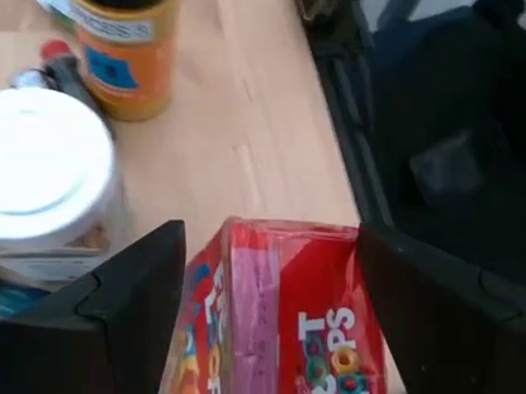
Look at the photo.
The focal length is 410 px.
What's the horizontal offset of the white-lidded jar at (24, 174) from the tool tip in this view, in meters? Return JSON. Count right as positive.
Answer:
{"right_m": -0.070}
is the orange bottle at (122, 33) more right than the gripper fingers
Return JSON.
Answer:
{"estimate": false}
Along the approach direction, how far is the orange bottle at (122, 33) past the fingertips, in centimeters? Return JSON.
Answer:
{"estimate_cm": 8.0}
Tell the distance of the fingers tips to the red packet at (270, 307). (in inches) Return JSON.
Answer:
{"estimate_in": 0.7}
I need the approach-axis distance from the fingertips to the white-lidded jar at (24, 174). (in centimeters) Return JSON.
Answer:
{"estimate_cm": 1.1}
